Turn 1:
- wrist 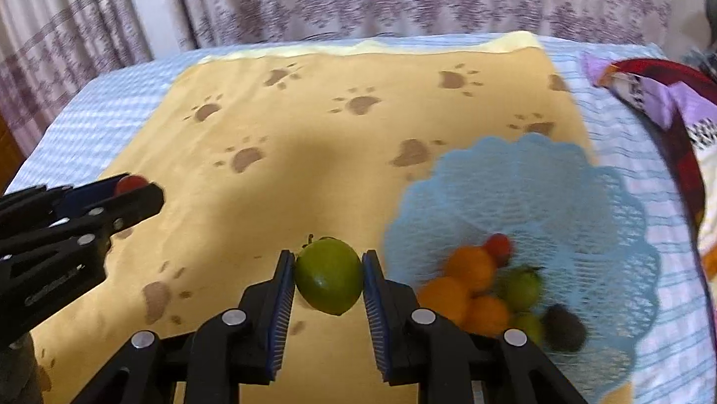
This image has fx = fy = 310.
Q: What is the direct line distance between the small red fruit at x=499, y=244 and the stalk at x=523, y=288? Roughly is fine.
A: 4 cm
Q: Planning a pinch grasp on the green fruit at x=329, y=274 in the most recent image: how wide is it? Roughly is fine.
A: 3 cm
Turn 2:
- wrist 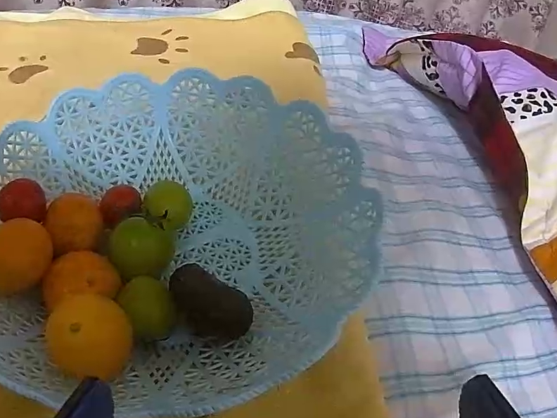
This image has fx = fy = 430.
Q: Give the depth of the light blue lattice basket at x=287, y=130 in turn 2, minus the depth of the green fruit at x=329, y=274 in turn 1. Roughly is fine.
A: 14 cm
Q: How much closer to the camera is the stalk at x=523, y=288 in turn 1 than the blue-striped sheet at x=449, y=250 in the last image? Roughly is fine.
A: 11 cm
